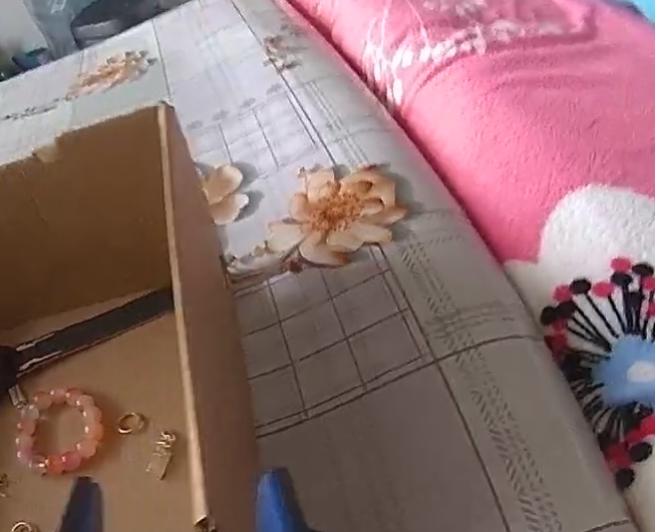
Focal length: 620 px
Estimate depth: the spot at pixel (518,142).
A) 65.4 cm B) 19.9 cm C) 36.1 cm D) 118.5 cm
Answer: C)
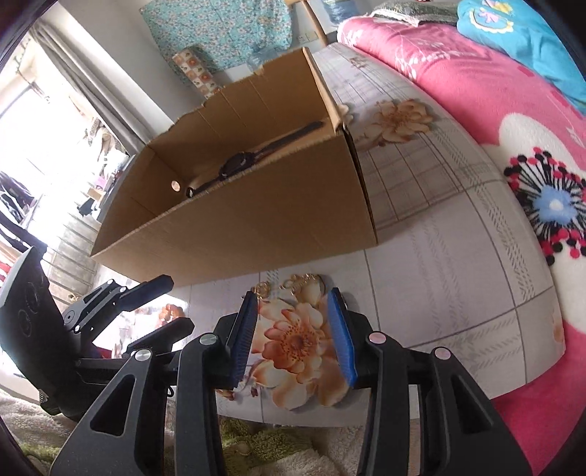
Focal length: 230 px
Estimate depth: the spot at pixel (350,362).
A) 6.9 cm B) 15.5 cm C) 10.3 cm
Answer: A)
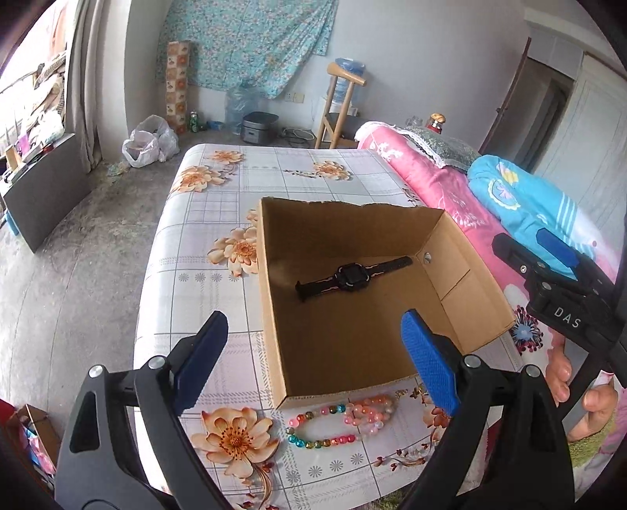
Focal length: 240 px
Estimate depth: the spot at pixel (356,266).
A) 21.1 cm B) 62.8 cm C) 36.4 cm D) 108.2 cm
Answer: C)
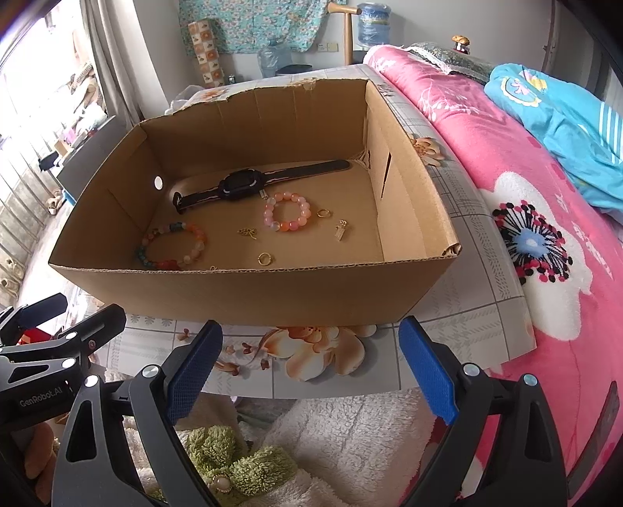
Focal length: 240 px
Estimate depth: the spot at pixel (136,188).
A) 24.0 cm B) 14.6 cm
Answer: A)
